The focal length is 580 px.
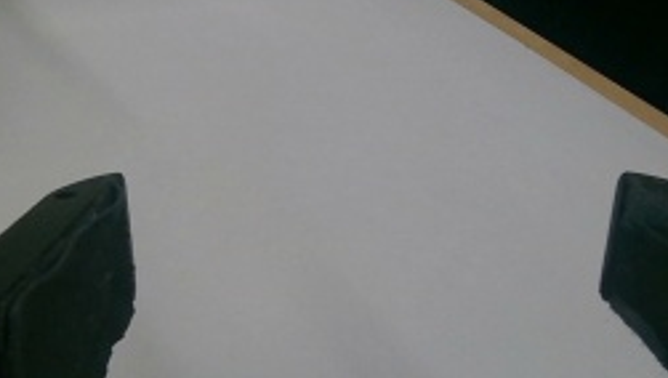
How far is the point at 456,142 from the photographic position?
0.323 meters

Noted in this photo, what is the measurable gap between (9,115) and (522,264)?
0.230 metres

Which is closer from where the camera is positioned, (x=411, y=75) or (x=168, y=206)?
(x=168, y=206)

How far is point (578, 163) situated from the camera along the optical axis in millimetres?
348

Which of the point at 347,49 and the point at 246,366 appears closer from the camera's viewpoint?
the point at 246,366

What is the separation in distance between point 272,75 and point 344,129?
53mm

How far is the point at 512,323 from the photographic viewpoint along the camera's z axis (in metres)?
0.236

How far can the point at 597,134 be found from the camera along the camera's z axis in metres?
0.382

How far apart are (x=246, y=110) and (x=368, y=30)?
14.9 cm

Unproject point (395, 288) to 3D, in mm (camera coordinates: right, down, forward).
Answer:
(24, 39, 230)

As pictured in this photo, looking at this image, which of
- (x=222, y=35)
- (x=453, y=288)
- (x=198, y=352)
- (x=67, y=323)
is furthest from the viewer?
(x=222, y=35)

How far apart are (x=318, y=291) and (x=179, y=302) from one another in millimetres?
51

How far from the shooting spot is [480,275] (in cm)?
25.1

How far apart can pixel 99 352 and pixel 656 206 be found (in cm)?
8.3

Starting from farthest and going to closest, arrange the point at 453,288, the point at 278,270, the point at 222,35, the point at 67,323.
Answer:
the point at 222,35
the point at 453,288
the point at 278,270
the point at 67,323

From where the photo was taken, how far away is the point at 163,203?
225 millimetres

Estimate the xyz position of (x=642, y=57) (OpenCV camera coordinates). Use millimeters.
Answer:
(931, -399, 1754)

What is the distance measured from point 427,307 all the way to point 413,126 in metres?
0.124

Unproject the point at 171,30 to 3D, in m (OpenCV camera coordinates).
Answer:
(-0.092, -0.090, 0.320)

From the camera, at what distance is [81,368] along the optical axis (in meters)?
0.075

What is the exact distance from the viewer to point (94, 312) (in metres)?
0.079

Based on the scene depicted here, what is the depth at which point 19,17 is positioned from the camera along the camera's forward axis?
28.5cm
